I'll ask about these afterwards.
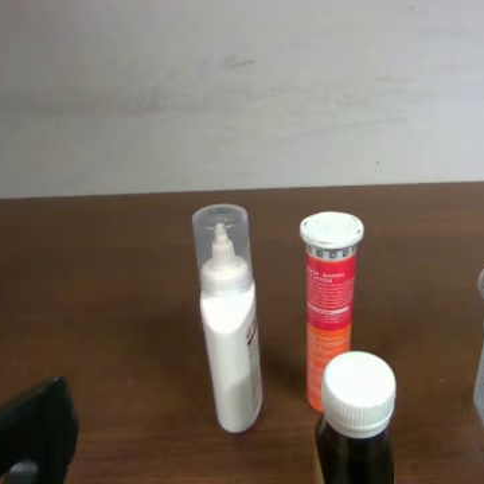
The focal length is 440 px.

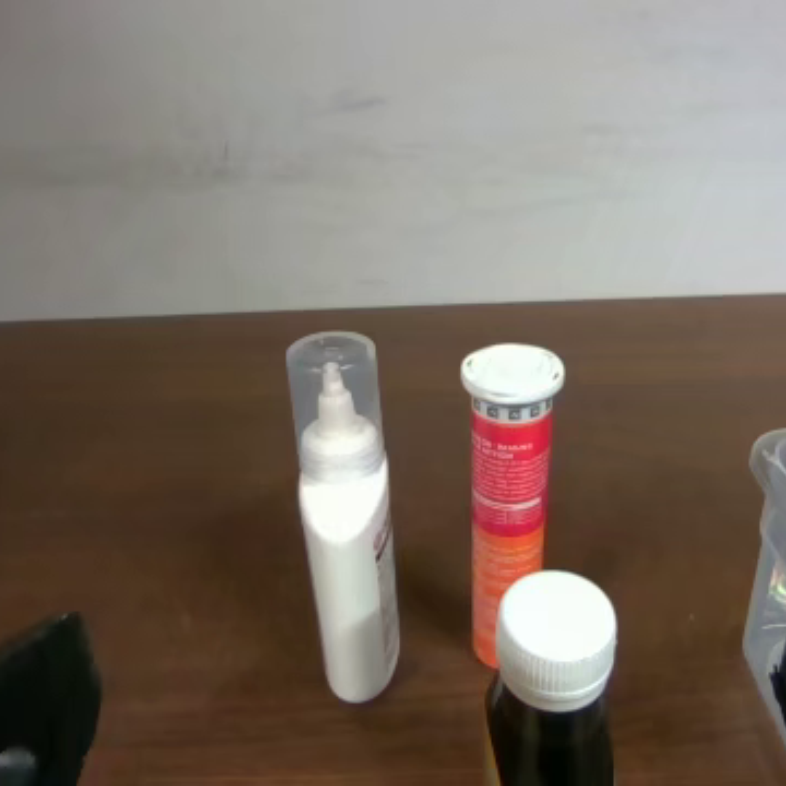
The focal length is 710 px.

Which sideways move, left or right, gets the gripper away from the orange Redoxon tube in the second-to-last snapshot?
Left
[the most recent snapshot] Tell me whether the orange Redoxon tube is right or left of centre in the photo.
Right
